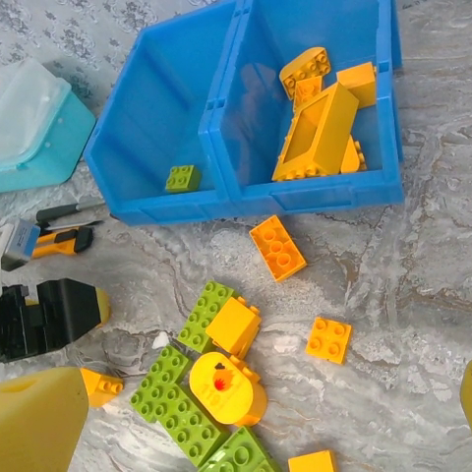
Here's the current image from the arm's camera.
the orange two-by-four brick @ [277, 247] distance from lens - 0.364 metres
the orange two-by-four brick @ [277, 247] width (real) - 0.032 metres
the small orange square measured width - 0.032 metres
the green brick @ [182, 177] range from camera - 0.449 metres
